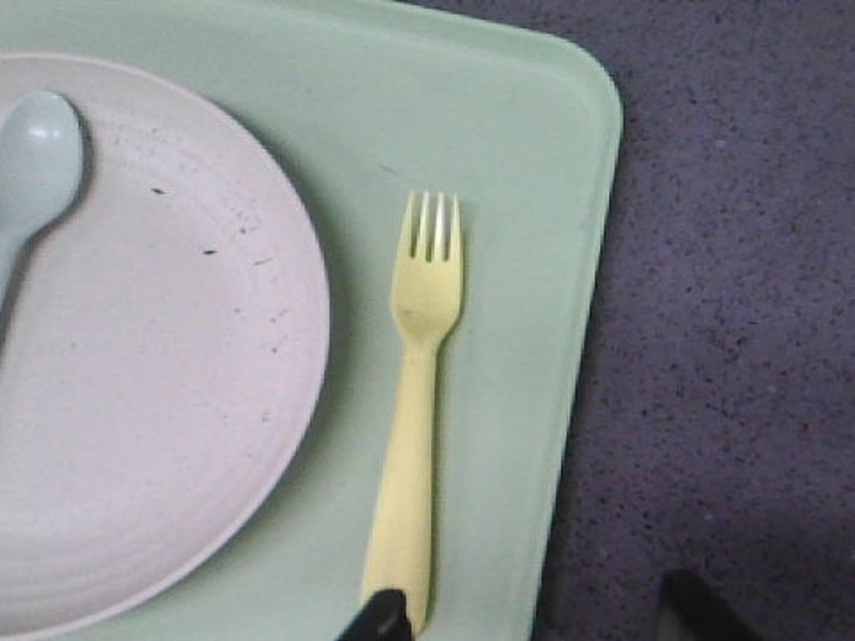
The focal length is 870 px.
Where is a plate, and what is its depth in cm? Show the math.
Location: (162, 360)
Opposite edges: (146, 72), (146, 599)
Size in the image = 599 - 72 = 527 px
Actual size ≈ 18.1 cm
Distance = focal length × actual size / size in the image = 870 × 18.1 / 527 = 29.9 cm
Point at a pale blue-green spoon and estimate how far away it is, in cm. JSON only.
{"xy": [36, 161], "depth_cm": 30.8}
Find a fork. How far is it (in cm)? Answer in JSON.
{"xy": [428, 266], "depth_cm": 31.8}
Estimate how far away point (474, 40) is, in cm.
34.0
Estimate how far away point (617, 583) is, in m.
0.300
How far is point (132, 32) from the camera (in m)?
0.333
